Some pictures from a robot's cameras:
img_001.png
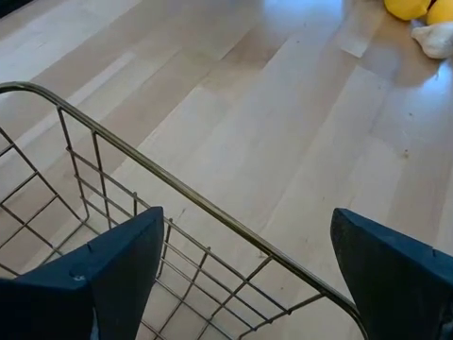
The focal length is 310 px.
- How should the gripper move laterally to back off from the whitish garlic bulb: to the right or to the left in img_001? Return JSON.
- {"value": "left"}
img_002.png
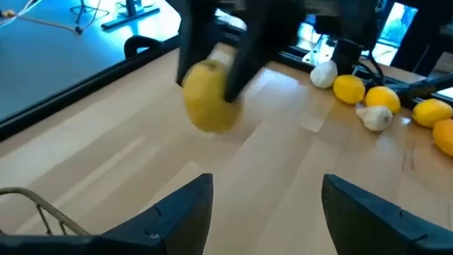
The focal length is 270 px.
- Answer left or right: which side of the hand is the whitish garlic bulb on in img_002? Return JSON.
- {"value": "right"}
